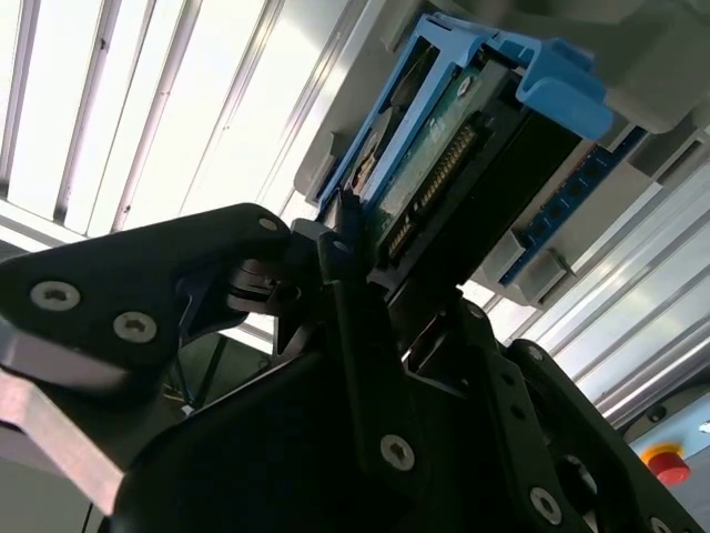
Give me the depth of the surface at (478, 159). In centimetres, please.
10.2 cm

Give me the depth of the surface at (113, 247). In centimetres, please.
8.0 cm

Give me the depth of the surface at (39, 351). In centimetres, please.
6.1 cm

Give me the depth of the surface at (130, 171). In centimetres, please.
30.3 cm

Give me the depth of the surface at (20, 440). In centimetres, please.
7.0 cm

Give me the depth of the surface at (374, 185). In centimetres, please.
15.4 cm

